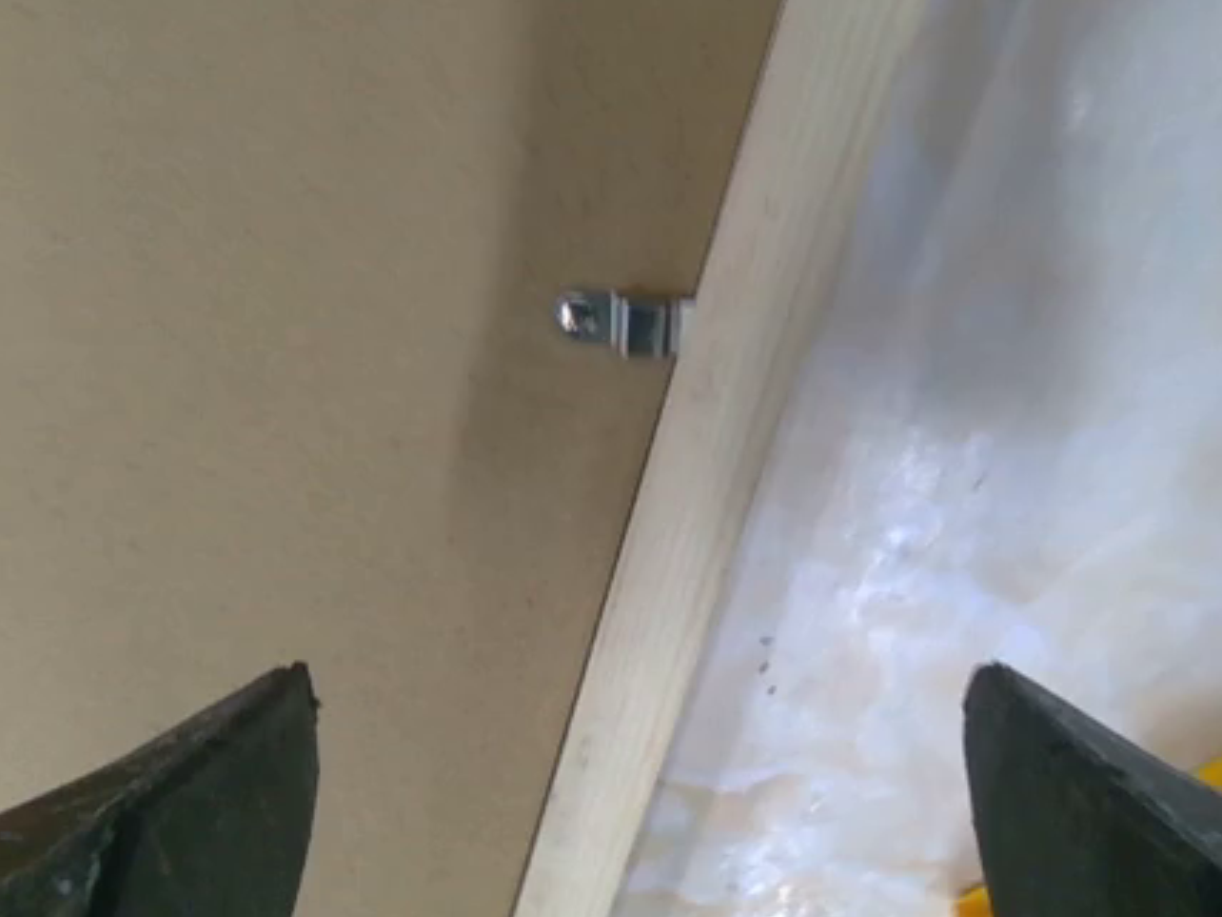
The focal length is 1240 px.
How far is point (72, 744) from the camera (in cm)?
22.4
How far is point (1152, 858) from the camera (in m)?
0.089
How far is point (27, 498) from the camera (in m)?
0.197
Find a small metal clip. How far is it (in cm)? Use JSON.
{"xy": [626, 324], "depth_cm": 17.7}
